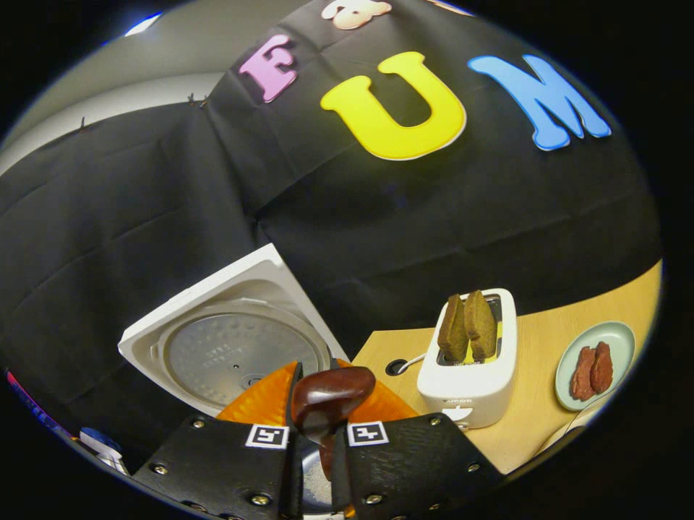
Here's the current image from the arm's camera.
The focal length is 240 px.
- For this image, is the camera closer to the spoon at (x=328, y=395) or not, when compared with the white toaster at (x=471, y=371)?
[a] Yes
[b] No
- [a] Yes
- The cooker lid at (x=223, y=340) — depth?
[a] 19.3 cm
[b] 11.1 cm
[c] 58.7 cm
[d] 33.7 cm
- [a] 19.3 cm
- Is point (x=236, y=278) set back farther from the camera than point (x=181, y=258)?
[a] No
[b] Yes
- [a] No
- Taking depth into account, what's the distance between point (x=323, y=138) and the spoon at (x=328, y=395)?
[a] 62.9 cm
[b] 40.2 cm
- [a] 62.9 cm
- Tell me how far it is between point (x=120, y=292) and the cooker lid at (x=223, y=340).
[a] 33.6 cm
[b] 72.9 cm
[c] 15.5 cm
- [b] 72.9 cm
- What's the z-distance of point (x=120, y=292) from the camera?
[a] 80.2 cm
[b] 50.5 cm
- [b] 50.5 cm
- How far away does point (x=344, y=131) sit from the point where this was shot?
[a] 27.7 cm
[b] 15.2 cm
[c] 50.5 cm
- [c] 50.5 cm
